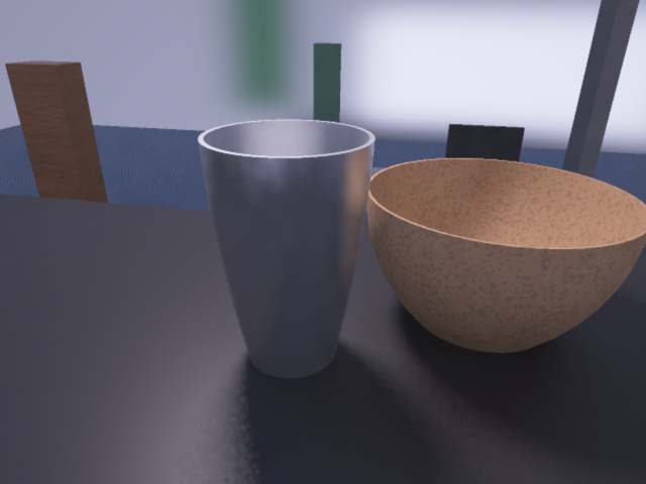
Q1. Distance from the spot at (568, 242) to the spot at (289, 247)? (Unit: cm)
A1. around 26 cm

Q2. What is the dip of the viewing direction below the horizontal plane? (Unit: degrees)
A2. around 25°

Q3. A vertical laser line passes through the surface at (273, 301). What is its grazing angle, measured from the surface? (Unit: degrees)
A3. around 8°

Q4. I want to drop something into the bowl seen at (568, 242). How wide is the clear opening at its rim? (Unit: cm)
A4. around 18 cm

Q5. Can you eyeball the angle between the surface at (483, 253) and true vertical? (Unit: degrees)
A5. around 2°

